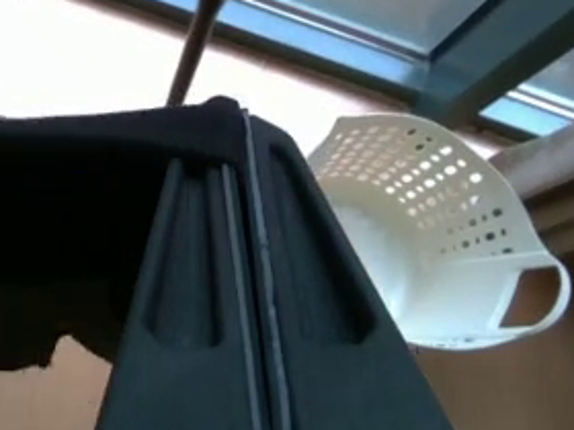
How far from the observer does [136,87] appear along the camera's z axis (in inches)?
53.38

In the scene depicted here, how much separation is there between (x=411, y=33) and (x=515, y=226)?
20.08 inches

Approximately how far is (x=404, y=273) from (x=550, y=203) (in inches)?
11.65

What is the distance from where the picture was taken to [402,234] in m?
1.389

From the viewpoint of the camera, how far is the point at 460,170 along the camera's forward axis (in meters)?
1.218

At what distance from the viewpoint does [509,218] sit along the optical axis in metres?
1.177

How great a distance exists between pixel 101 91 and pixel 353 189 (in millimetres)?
557

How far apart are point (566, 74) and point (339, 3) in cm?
47.5

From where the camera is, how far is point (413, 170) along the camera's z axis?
128.0 cm

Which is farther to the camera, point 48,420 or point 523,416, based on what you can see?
point 523,416

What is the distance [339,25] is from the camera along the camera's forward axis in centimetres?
145.5

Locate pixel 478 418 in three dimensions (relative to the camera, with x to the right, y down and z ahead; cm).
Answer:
(37.1, 40.2, 140.9)

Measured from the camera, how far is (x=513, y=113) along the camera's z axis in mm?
1511

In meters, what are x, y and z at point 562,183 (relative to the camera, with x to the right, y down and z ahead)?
(0.473, -0.058, 1.232)

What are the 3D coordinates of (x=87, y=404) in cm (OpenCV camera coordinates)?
(-36.0, 34.2, 117.2)

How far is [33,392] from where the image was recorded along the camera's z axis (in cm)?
115.0

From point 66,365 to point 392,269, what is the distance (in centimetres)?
66.2

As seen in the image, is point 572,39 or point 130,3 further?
point 130,3

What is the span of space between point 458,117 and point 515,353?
0.502 m

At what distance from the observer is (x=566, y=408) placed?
146.6cm

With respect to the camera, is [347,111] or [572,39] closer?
[572,39]
